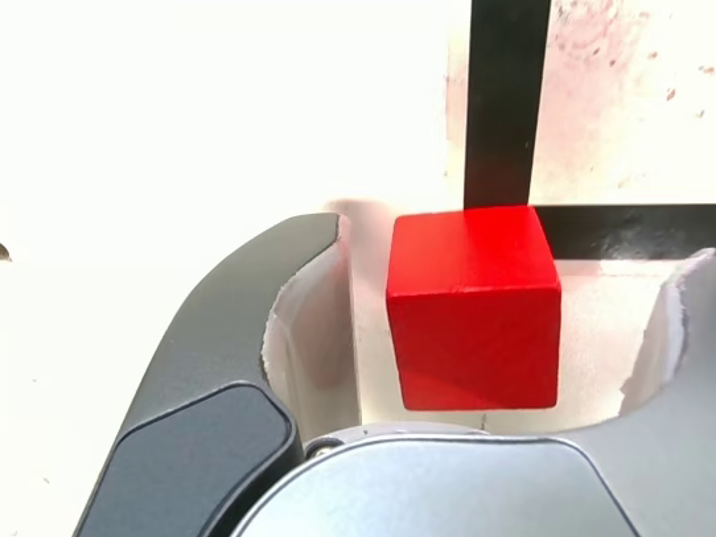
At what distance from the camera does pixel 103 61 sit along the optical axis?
140mm

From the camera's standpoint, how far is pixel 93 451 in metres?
0.242

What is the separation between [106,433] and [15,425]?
48 millimetres

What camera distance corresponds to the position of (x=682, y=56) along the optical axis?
4.86 inches

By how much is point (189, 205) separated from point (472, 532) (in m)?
0.136

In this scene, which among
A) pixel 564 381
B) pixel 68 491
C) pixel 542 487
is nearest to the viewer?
pixel 542 487

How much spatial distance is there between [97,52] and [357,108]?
74mm

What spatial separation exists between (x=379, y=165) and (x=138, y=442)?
0.102m

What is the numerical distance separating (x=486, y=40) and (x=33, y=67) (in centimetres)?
12.5

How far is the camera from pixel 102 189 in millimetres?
163

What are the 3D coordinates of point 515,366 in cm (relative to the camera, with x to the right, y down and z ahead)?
(3.9, 2.4, 12.7)

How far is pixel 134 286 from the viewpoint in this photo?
0.600 feet

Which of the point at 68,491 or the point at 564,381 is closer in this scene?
the point at 564,381

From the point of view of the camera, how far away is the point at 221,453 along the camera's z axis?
0.212 ft

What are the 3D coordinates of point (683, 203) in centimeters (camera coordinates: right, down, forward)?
(8.9, -1.8, 14.3)

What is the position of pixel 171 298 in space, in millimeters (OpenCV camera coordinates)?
(-67, 11, 184)

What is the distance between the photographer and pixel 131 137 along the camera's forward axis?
152 mm

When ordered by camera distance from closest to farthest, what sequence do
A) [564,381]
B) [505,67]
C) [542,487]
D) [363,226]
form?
[542,487] → [505,67] → [363,226] → [564,381]

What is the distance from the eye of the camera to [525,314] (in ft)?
0.390

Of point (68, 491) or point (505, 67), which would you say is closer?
point (505, 67)

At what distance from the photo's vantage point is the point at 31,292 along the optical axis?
0.191 m

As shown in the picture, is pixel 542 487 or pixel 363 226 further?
pixel 363 226
